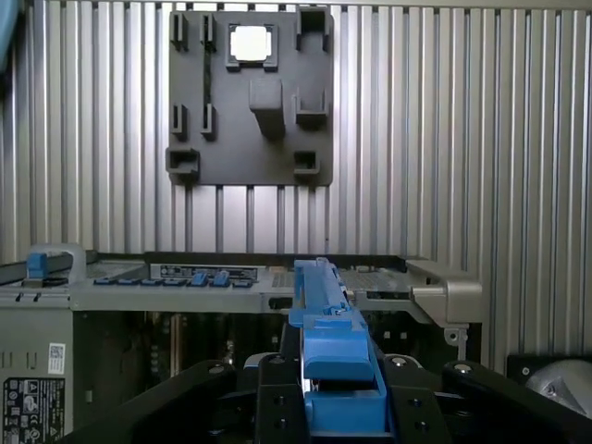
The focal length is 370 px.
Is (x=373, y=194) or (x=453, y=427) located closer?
(x=453, y=427)

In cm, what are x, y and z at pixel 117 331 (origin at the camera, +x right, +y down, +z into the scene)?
(-18.6, 11.0, 38.2)

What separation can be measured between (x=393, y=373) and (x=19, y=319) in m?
0.321

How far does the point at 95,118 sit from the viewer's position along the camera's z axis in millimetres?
465

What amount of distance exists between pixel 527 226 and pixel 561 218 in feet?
0.154

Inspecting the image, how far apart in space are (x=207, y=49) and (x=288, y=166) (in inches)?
6.97

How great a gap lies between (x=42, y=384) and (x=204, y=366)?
0.921ft

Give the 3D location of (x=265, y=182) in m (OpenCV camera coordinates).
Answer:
(-0.039, -0.056, 0.466)

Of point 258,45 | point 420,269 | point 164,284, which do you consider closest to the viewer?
point 164,284

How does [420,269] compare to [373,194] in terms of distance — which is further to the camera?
[373,194]

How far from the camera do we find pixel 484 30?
0.482 metres

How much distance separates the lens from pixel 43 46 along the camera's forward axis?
465mm

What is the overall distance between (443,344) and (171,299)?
0.845ft

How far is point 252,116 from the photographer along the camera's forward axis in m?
0.463

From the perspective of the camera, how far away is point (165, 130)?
0.466m

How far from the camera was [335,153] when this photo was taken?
47.2cm

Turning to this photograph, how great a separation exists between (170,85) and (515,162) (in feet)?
1.500

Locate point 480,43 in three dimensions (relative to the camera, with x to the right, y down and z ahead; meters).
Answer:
(0.246, -0.245, 0.481)

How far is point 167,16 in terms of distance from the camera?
46.8cm

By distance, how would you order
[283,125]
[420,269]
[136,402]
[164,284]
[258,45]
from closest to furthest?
[136,402], [164,284], [420,269], [283,125], [258,45]

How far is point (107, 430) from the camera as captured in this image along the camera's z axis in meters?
0.078

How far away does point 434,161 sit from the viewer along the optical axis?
0.475 metres
